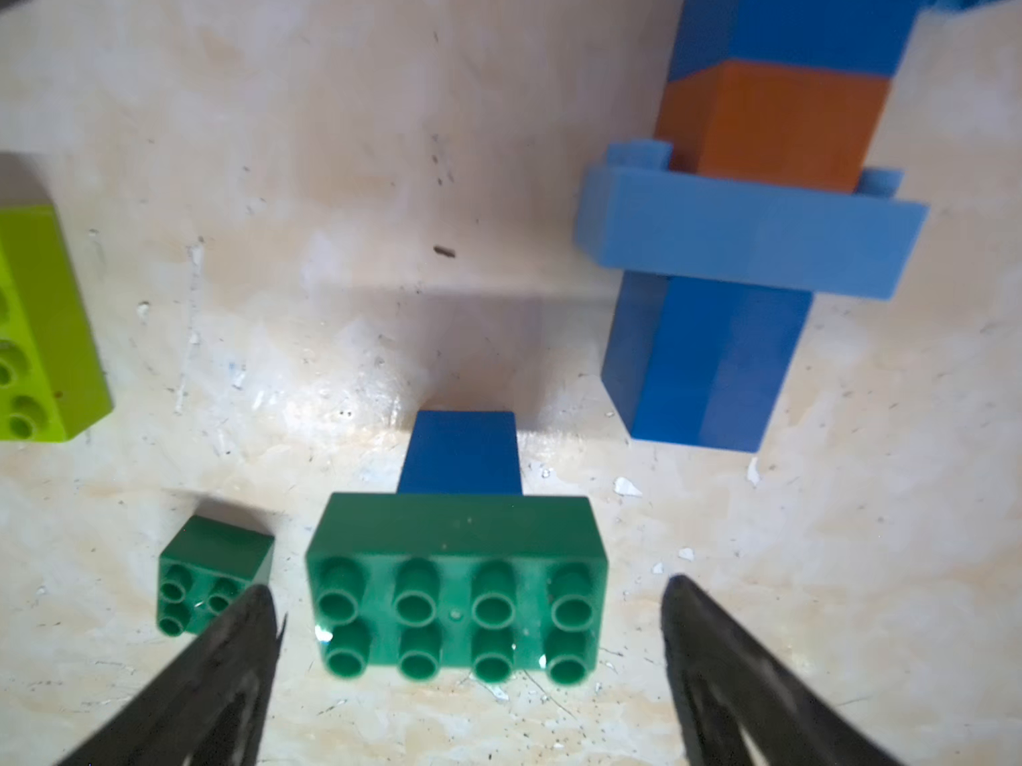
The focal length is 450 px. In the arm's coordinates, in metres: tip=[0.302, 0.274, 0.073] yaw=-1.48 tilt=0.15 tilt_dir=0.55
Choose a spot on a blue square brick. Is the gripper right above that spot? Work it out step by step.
Blue square brick: at (459, 449)
Going straight down, the gripper lands at: (469, 605)
Offset right in the image ≈ -0.006 m
Offset up in the image ≈ 0.012 m
Image right, in the arm's axes = (cos(yaw), sin(yaw)) = (cos(-1.48), sin(-1.48)) = (0.091, -0.996)
Image up, in the arm's axes = (-sin(yaw), cos(yaw)) = (0.996, 0.091)
Move = offset right × image right + offset up × image up = -0.006 × (0.091, -0.996) + 0.012 × (0.996, 0.091) = (0.011, 0.007) m
New position = tip + move = (0.302, 0.274) + (0.011, 0.007) = (0.313, 0.281) m
Distance to move = √(0.011² + 0.007²) = 0.013 m
Lined up (within 0.02 m)? 0.013 < 0.02, so yes
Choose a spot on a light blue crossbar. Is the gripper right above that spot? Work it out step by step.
Light blue crossbar: at (750, 248)
Going straight down, the gripper lands at: (469, 605)
Offset right in the image ≈ 0.056 m
Offset up in the image ≈ 0.066 m
Image right, in the arm's axes = (cos(yaw), sin(yaw)) = (cos(-1.48), sin(-1.48)) = (0.091, -0.996)
Image up, in the arm's axes = (-sin(yaw), cos(yaw)) = (0.996, 0.091)
Move = offset right × image right + offset up × image up = 0.056 × (0.091, -0.996) + 0.066 × (0.996, 0.091) = (0.071, -0.050) m
New position = tip + move = (0.302, 0.274) + (0.071, -0.050) = (0.373, 0.224) m
Distance to move = √(0.071² + (-0.050)²) = 0.087 m
Lined up (within 0.02 m)? 0.087 ≥ 0.02, so no
